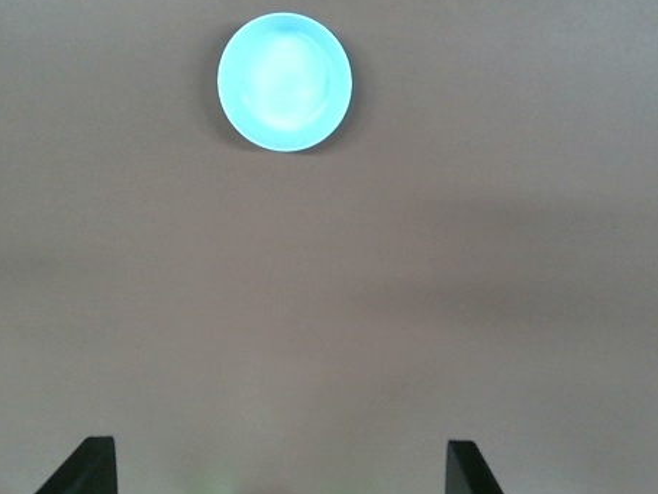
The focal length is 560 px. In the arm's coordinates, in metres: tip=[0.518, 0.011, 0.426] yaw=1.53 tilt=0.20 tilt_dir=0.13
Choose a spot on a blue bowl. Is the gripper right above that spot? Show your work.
Blue bowl: pixel (284, 83)
Where the gripper would land: (294, 178)
Gap right in the picture: about -0.007 m
Gap up in the picture: about 0.093 m
Picture right, in the arm's axes = (cos(yaw), sin(yaw)) = (cos(1.53), sin(1.53)) = (0.041, 0.999)
Picture up, in the arm's axes = (-sin(yaw), cos(yaw)) = (-0.999, 0.041)
Move = gap right * picture right + gap up * picture up = -0.007 * (0.041, 0.999) + 0.093 * (-0.999, 0.041) = (-0.093, -0.003) m
Target = tip + move = (0.518, 0.011) + (-0.093, -0.003) = (0.425, 0.008) m
Length of the move = sqrt((-0.093)^2 + (-0.003)^2) = 0.093 m
Lined up (within 0.02 m)? 0.093 >= 0.02, so no
